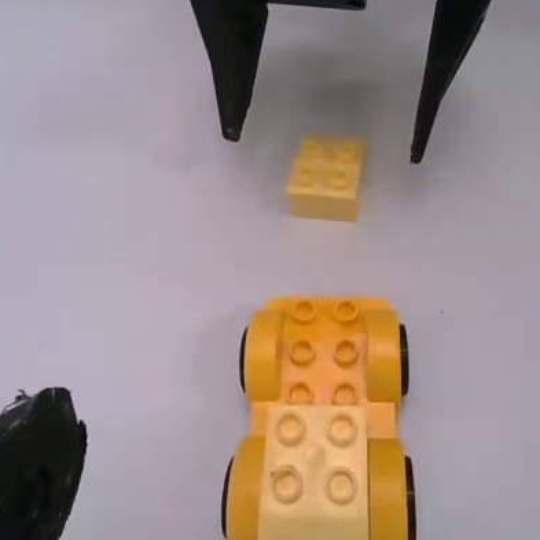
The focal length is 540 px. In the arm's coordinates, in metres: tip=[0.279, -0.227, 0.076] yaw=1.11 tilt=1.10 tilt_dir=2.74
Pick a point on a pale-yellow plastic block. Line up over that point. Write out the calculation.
Pale-yellow plastic block: pixel (315, 476)
Going straight down, the gripper lands at: (368, 501)
Gap right in the picture ≈ -0.016 m
Gap up in the picture ≈ 0.007 m
Picture right, in the arm's axes = (cos(yaw), sin(yaw)) = (cos(1.11), sin(1.11)) = (0.445, 0.896)
Picture up, in the arm's axes = (-sin(yaw), cos(yaw)) = (-0.896, 0.445)
Move = gap right × picture right + gap up × picture up = -0.016 × (0.445, 0.896) + 0.007 × (-0.896, 0.445) = (-0.013, -0.011) m
New position = tip + move = (0.279, -0.227) + (-0.013, -0.011) = (0.266, -0.238) m
Length of the move = √((-0.013)² + (-0.011)²) = 0.017 m
Lined up already (within 0.02 m)? 0.017 < 0.02, so yes
